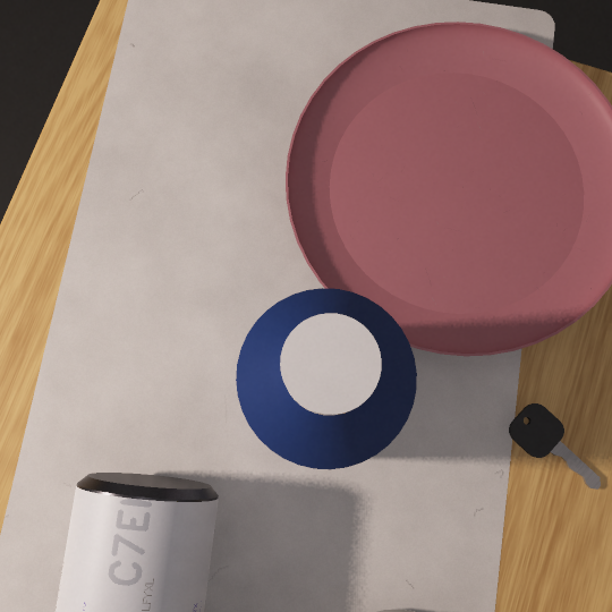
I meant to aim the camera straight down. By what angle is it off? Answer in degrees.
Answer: 11
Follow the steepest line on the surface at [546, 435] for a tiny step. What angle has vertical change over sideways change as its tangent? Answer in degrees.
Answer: 0
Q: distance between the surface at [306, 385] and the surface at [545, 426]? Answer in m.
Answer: 0.202
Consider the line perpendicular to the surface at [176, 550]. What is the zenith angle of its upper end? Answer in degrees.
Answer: 40
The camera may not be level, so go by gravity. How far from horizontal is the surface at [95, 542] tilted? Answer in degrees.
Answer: 22
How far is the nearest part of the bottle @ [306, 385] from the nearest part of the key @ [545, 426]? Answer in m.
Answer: 0.068
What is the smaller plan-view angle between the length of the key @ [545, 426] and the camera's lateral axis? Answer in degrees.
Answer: 44
